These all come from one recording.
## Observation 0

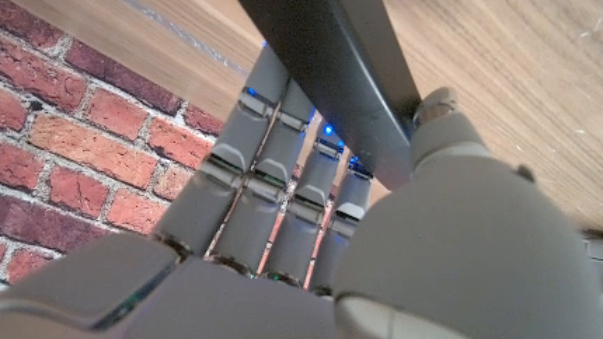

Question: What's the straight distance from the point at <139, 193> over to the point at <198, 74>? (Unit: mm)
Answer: Close to 246 millimeters.

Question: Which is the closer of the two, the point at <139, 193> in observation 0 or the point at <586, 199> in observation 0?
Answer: The point at <586, 199> in observation 0 is the nearer one.

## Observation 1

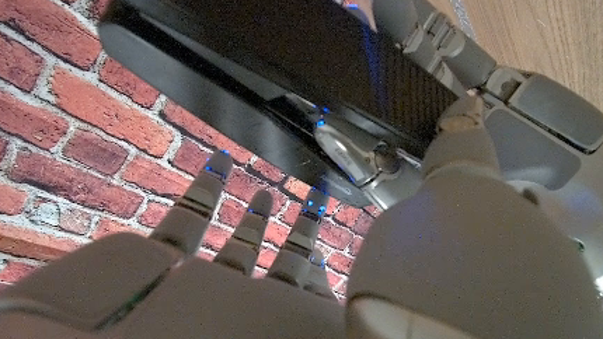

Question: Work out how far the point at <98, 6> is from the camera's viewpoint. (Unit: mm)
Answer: It's about 465 millimeters away.

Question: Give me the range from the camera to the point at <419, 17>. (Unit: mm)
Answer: Somewhere near 158 millimeters.

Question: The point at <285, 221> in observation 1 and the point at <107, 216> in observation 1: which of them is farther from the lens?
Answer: That's the point at <285, 221> in observation 1.

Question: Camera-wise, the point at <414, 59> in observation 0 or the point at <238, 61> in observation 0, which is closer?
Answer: The point at <414, 59> in observation 0 is nearer the lens.

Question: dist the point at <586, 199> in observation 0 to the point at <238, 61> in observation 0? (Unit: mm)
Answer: Estimated: 387 millimeters.

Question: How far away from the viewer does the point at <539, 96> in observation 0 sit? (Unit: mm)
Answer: Close to 216 millimeters.

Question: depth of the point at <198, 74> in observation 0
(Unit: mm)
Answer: I'd say 454 millimeters.

